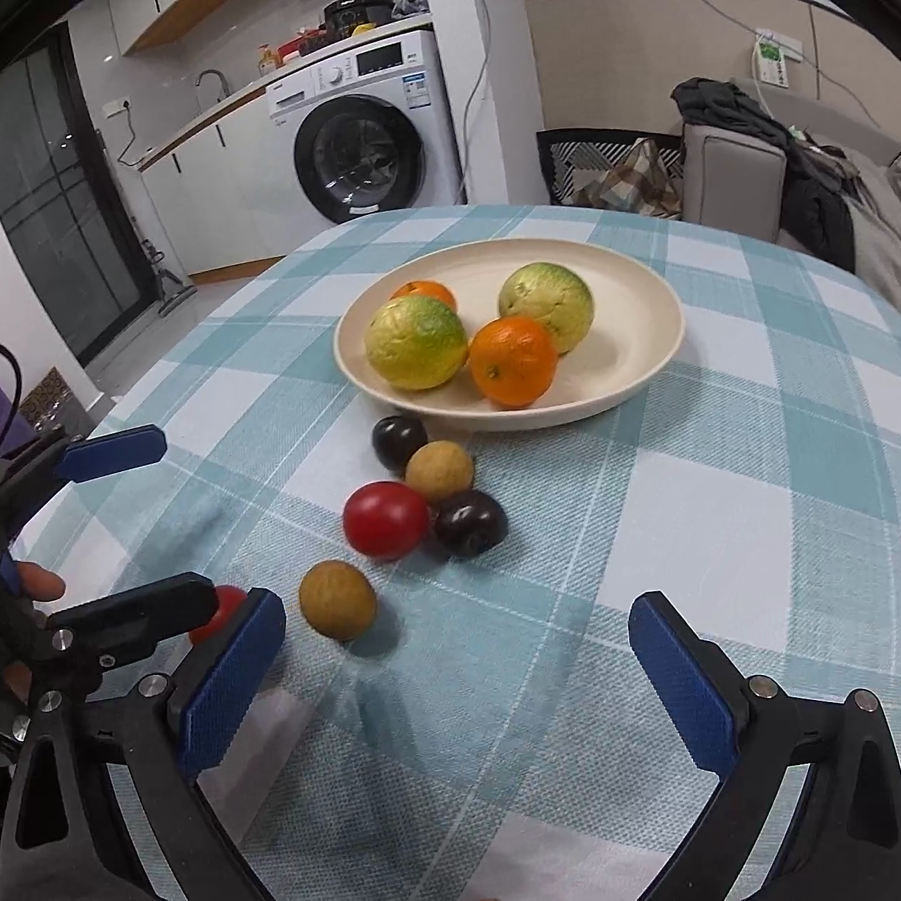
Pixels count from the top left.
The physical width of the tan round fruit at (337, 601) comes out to 3 cm.
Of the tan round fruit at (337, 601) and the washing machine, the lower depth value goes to the tan round fruit.
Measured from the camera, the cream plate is 23 cm away.
